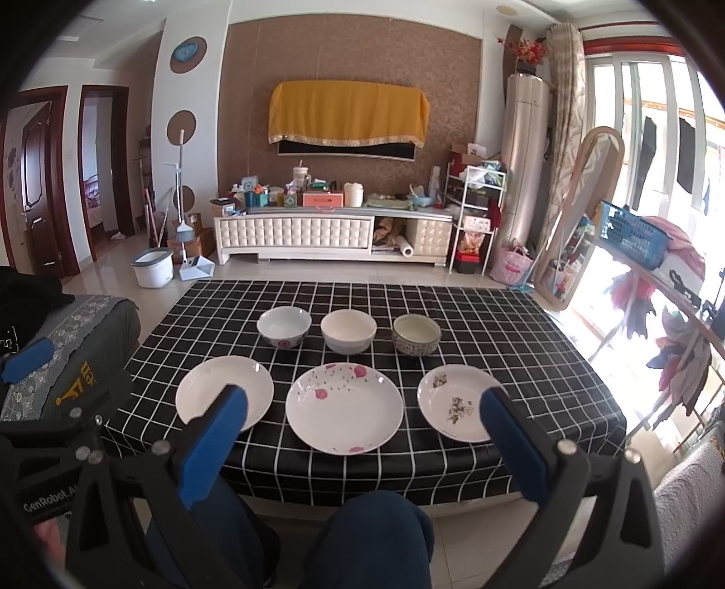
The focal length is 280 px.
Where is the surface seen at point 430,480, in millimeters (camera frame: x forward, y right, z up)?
(351, 102, -263)

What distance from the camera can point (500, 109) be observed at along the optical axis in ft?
5.41

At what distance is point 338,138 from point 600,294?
2259 mm

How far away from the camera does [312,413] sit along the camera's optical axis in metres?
0.42

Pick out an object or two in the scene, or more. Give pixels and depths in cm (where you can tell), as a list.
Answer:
- long white tufted TV cabinet (331, 238): 186.6 cm
- white bucket (153, 268): 141.0 cm
- yellow cloth (348, 113): 162.2 cm
- brown patterned feature wall (354, 59)
- leaning arched mirror (578, 218)

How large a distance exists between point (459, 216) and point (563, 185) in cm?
92.0

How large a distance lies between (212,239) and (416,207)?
1637mm

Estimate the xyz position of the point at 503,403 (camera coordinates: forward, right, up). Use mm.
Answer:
(89, 52, -36)

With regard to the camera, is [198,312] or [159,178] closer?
[198,312]

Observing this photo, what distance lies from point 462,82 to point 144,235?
11.866 ft

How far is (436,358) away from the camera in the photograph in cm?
56.4

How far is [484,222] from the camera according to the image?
1815 millimetres

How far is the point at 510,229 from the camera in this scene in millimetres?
1846

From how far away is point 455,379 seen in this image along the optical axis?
0.49m

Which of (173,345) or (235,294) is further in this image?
(235,294)

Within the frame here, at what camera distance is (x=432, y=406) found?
0.44m

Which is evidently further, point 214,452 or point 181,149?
point 181,149

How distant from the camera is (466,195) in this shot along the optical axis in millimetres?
1725
